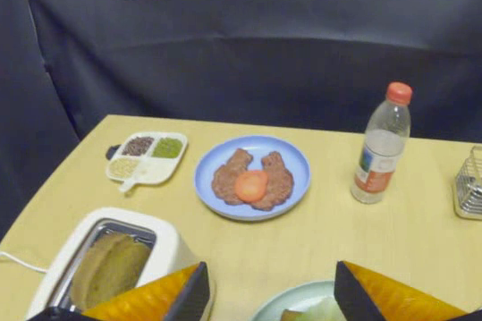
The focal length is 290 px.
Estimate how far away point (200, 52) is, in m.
0.661
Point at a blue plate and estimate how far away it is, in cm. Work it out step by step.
Pixel: (257, 144)
Endpoints: (195, 178), (309, 178)
Size in pixels = 309 - 195 = 114 px
True size ~ 20.4 cm
Depth = focal length * true size / size in pixels = 290 * 20.4 / 114 = 51.9 cm
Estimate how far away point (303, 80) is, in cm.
68.2
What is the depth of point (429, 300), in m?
0.086
